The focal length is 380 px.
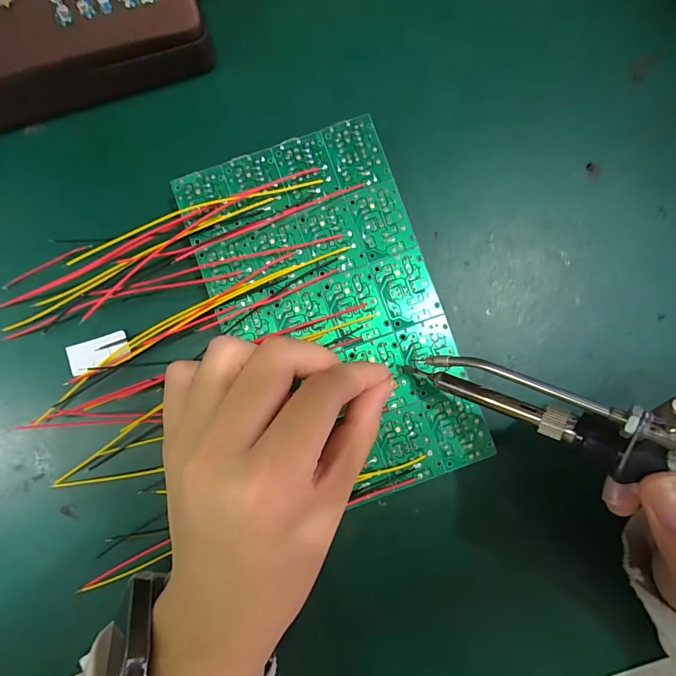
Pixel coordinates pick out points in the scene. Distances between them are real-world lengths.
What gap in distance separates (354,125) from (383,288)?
81 millimetres

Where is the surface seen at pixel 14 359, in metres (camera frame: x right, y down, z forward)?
(-0.166, 0.011, 0.194)

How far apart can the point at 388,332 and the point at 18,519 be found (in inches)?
8.00

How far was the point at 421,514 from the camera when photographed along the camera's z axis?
191 mm

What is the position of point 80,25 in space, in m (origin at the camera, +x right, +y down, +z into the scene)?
(-0.113, -0.137, 0.167)

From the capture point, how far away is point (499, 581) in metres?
0.195

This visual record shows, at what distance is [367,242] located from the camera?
0.183 meters

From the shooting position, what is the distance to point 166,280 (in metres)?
0.182

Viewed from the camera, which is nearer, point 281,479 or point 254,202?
point 281,479

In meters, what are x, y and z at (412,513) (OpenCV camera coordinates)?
(0.037, 0.089, 0.191)

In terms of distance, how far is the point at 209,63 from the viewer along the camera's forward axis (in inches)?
7.77

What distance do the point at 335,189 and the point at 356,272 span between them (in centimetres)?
4.1

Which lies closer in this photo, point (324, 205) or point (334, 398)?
point (334, 398)

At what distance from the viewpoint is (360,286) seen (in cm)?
18.2

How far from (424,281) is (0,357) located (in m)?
0.215

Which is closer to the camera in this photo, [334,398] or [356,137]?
[334,398]

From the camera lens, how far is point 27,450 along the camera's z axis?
7.42 inches

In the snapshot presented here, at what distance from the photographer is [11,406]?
0.194 metres

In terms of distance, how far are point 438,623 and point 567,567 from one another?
7.1cm

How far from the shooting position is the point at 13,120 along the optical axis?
7.42 inches

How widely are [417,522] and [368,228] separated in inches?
5.84
